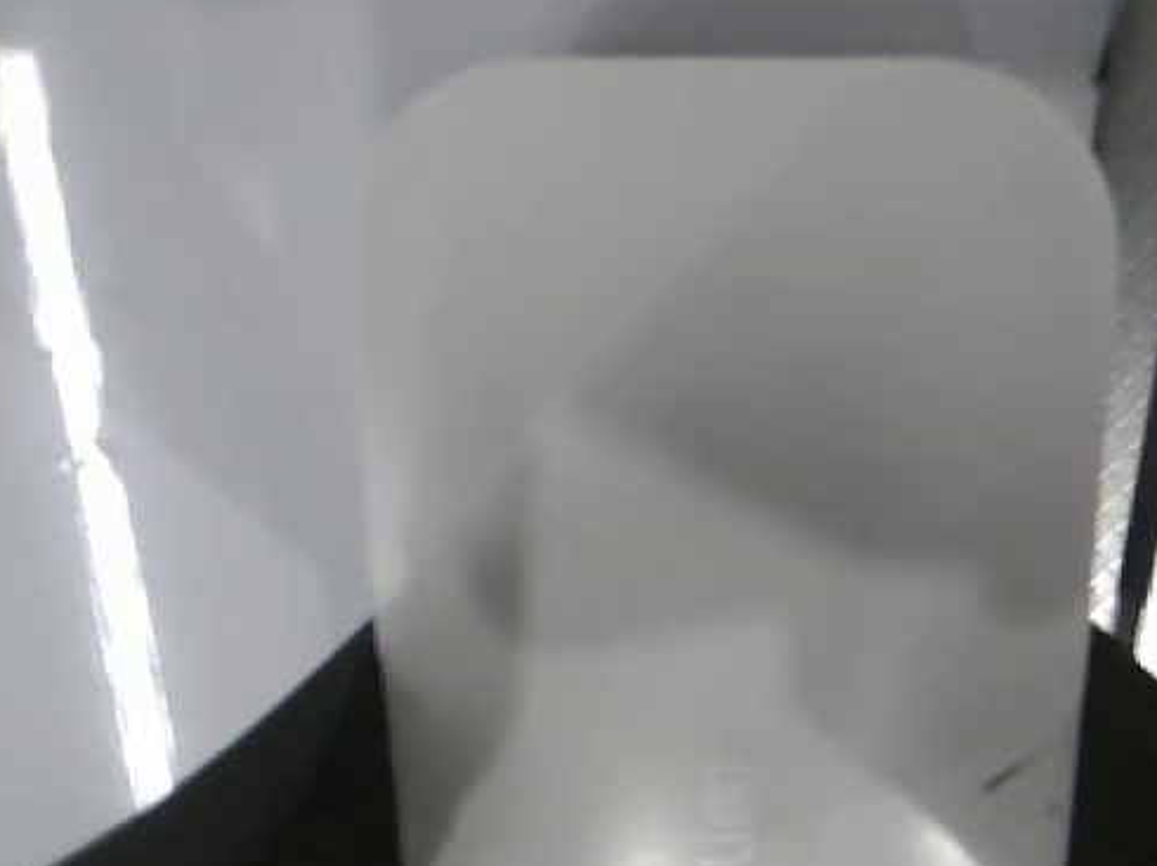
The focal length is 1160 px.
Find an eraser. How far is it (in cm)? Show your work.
Location: (735, 390)
Edge pixels: (371, 553), (1089, 553)
Size in the image = 1089 - 371 = 718 px
Real size ≈ 5.6 cm
Distance = focal length · real size / size in the image = 1160 · 5.6 / 718 = 9.0 cm
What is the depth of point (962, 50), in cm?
10.9
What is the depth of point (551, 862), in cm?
10.0
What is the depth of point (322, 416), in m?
0.129
